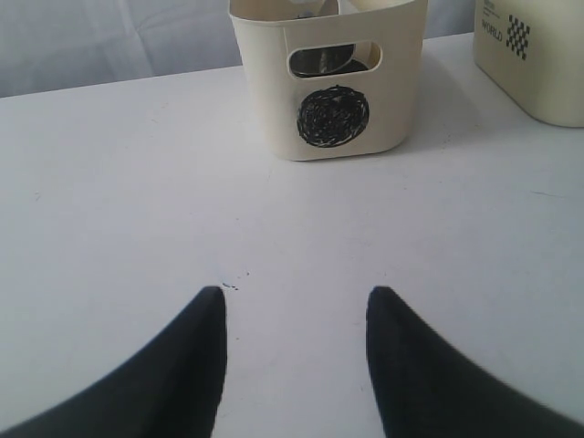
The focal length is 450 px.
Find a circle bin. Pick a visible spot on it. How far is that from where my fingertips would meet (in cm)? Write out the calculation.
Where the fingertips would meet: at (296, 318), depth ≈ 12.0 cm
Circle bin: at (345, 111), depth ≈ 38.6 cm
Forward = object depth - fingertip depth = 38.6 - 12.0 = 26.6 cm
Right of the fingertips ≈ 4.6 cm
Down from the fingertips ≈ -10.7 cm
Total distance = √(forward² + right² + down²) = √(26.6² + 4.6² + (-10.7)²) = 29.0 cm
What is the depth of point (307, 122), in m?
0.39
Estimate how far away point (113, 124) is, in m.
0.57
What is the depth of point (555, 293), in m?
0.28
